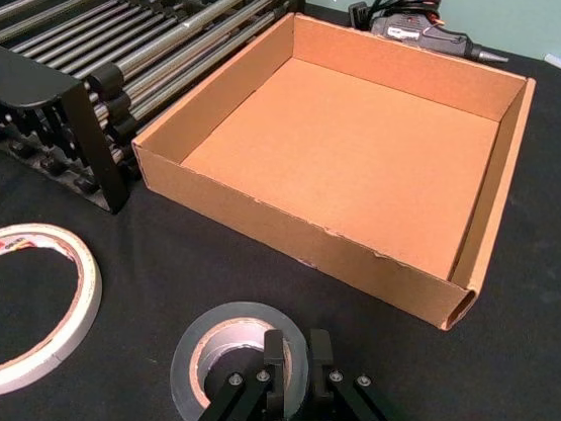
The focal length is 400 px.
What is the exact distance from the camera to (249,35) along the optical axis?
0.312 m

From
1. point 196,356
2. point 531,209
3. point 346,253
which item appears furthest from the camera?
point 531,209

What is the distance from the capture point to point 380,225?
24.7 cm

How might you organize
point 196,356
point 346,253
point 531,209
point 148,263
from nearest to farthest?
point 196,356 < point 346,253 < point 148,263 < point 531,209

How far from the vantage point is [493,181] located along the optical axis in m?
0.237

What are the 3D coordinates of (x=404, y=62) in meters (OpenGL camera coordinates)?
(0.101, 0.120, -0.324)

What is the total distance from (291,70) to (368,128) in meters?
0.099

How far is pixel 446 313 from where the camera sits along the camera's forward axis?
0.194 m

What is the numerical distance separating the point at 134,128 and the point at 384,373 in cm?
19.7

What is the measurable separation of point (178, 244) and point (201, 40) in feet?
0.451

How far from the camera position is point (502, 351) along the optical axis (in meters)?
0.196

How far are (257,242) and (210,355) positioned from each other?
7.5 cm

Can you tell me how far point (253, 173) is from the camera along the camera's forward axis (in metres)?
0.274

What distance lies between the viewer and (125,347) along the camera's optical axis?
19.5cm

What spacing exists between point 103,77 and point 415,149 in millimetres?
211

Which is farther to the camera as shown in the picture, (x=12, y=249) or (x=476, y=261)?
(x=12, y=249)

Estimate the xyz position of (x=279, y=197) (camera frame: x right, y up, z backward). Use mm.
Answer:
(-1, 8, -260)

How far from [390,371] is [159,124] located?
0.628 feet

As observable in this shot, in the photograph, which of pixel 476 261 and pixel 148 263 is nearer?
pixel 476 261

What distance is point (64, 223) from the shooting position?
24.5 cm

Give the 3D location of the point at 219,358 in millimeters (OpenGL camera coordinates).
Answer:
(-29, -71, -188)

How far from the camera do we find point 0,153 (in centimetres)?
28.7

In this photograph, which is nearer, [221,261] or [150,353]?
[150,353]
